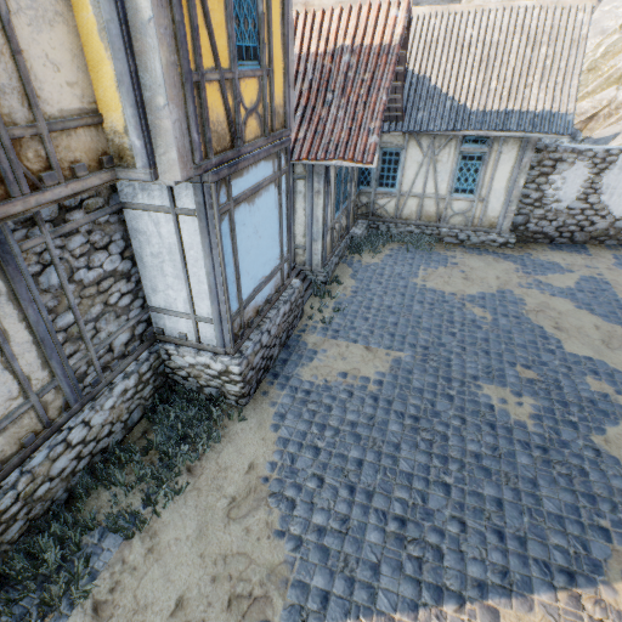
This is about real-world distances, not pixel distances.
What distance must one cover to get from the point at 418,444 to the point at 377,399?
45.5 inches

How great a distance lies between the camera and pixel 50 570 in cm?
449

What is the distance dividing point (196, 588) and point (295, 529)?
4.62 feet

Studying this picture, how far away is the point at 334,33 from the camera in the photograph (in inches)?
371

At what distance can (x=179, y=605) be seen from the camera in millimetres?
4234

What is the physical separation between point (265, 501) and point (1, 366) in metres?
3.78

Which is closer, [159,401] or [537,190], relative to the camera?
[159,401]

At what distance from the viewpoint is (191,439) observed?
20.3 feet

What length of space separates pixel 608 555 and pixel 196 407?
6325 millimetres

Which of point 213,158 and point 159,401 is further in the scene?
point 159,401

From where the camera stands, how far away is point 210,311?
631 centimetres

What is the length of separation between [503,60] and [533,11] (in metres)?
1.55

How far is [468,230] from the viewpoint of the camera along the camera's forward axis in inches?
538

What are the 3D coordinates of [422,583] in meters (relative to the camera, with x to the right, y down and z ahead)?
(1.33, 3.30, 4.56)

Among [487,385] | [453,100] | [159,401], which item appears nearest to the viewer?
[159,401]

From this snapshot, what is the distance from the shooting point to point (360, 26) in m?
9.35

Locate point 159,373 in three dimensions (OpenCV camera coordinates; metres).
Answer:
(-2.80, 1.17, 6.96)

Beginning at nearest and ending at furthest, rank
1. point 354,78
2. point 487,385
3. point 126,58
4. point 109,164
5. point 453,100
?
1. point 126,58
2. point 109,164
3. point 487,385
4. point 354,78
5. point 453,100

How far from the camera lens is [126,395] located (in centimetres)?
618

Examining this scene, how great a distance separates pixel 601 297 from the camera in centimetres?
1070

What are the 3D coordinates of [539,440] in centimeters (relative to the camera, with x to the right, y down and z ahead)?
(377, 216, 651)

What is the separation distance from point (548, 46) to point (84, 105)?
1298 centimetres
